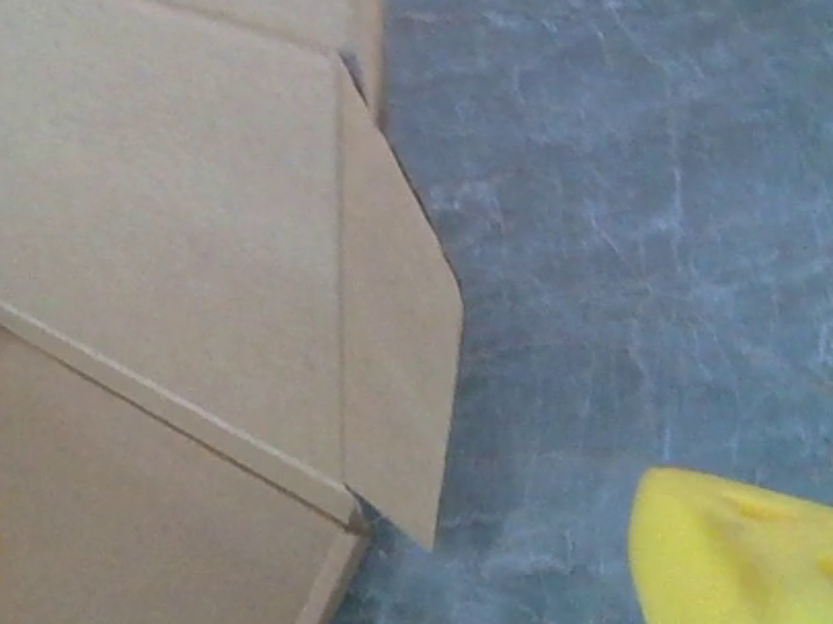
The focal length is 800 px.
In the image from the wrist camera, what shift lines the gripper up on the box at pixel (42, 9), in cm? Don't use digits. Six centimetres to the left; four centimetres up.
Find how much the brown cardboard at pixel (165, 577) is above or below the end effector axis, per the wrist camera. Use cm. Don't use digits. Sixteen centimetres down.
Measure the sideways offset of the brown cardboard at pixel (165, 577) from the jaws. Use cm. Don't use digits. Five centimetres to the left.
How much farther forward along the approach axis is the brown cardboard at pixel (165, 577) than the fingertips, in cm? Don't use digits. Twelve centimetres.
